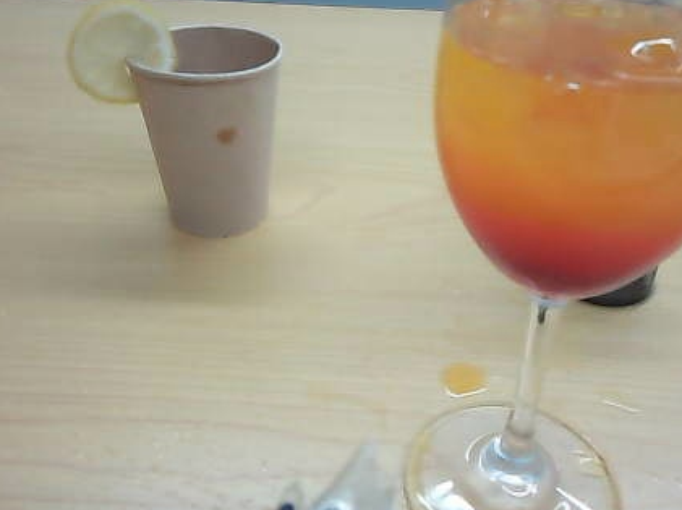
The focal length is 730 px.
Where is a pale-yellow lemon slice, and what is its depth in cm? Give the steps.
Pixel: (119, 51)
Endpoints: (79, 88), (148, 16)
Size in pixels = sqrt((148 - 79)^2 + (88 - 16)^2) = 100 px
Actual size: about 4.5 cm
Distance = focal length * actual size / size in pixels = 730 * 4.5 / 100 = 32.9 cm
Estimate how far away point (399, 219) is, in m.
0.409
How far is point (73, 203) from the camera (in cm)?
41.3
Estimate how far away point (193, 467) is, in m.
0.266
